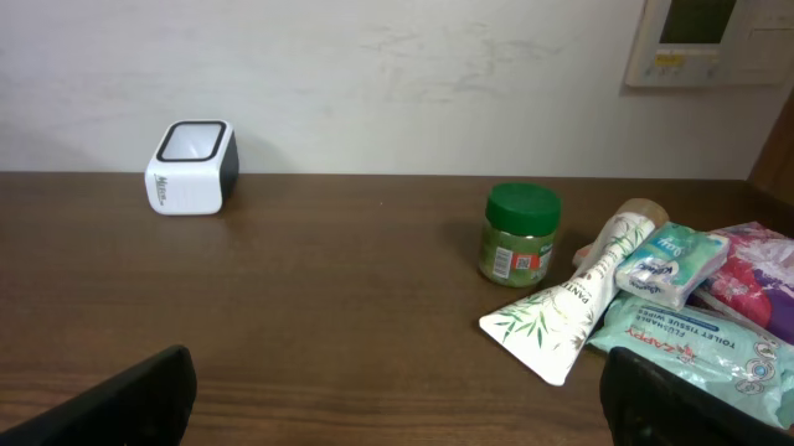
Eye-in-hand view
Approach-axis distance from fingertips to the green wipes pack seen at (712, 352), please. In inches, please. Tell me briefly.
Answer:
About 5.8 in, forward only.
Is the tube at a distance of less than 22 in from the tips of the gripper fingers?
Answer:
yes
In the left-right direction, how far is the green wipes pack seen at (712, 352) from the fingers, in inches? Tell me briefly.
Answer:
8.8 in right or so.
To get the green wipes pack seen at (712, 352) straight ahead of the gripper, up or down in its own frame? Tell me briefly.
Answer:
Shift down.
